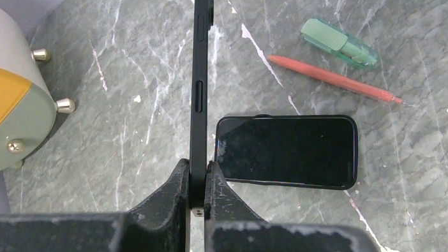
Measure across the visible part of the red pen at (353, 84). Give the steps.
Actual size ≈ 14.4 cm
Endpoints: (269, 56), (403, 102)
Size in pixels = √((403 - 269)² + (102 - 56)²) = 142 px
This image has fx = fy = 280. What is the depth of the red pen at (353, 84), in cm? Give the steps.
Distance from the camera = focal length · actual size / size in pixels = 280 · 14.4 / 142 = 28.4 cm
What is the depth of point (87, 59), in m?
0.458
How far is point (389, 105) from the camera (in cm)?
27.1
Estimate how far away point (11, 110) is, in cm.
36.3
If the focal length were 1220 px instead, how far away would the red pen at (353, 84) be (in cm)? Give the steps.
Distance from the camera = focal length · actual size / size in pixels = 1220 · 14.4 / 142 = 123.7 cm
